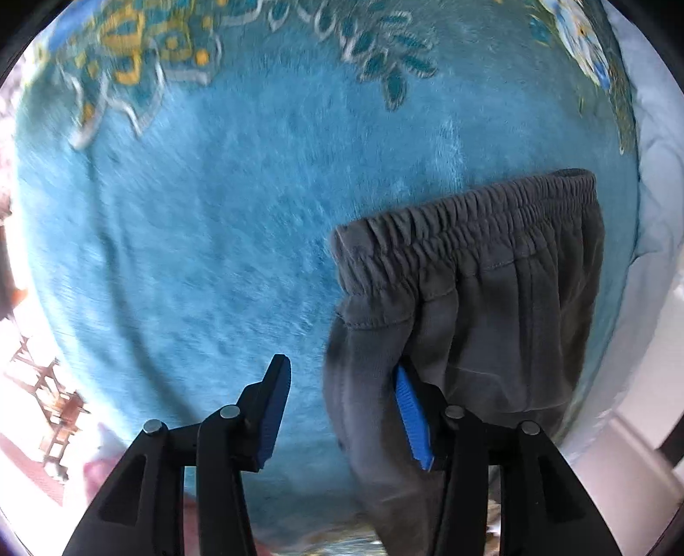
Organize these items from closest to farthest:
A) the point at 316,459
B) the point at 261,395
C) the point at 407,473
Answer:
the point at 261,395, the point at 407,473, the point at 316,459

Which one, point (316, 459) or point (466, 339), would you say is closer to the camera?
point (466, 339)

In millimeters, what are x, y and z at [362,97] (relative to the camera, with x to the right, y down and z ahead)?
(9, -80, 99)

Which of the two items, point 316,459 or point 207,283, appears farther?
point 316,459

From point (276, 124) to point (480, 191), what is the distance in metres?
0.102

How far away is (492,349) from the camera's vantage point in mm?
134

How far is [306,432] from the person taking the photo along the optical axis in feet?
0.489

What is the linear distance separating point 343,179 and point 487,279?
0.297 ft

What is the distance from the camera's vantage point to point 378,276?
0.114m

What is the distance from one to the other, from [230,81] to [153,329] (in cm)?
11.9

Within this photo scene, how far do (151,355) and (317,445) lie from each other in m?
0.121

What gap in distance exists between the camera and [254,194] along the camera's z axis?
10.1cm

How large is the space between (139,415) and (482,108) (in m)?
0.274

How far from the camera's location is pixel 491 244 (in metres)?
0.126

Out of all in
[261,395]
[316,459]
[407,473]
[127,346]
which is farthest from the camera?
[316,459]

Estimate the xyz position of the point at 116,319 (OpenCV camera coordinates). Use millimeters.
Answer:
(-113, 19, 97)

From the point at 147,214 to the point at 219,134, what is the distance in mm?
45

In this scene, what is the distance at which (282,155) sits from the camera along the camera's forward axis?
9.9cm

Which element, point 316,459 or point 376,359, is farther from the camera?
point 316,459

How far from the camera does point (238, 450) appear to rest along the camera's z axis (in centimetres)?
5.9

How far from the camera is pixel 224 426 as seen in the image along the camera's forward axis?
6.3 cm

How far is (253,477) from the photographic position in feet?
0.515

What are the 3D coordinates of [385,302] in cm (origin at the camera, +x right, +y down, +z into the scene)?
(1.9, 1.1, 11.5)
